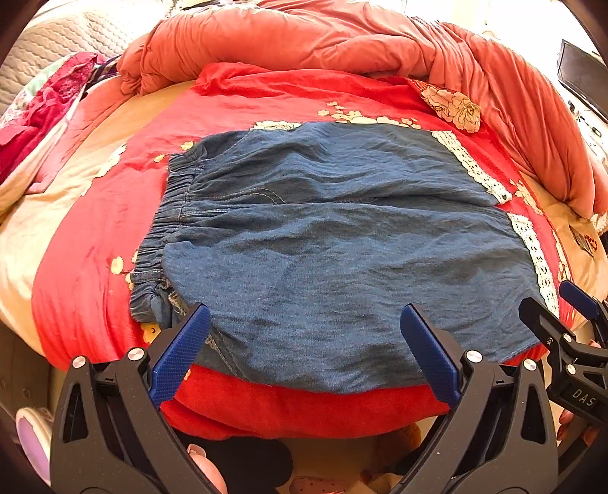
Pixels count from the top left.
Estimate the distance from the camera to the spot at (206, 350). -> I'd say 13.4 centimeters.
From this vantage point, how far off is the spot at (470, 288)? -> Somewhere near 17.5 centimeters.
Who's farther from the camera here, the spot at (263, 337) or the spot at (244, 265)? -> The spot at (244, 265) sits farther back.
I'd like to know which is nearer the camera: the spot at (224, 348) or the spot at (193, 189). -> The spot at (224, 348), it seems.
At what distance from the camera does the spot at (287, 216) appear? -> Somewhere near 20.7 centimeters.
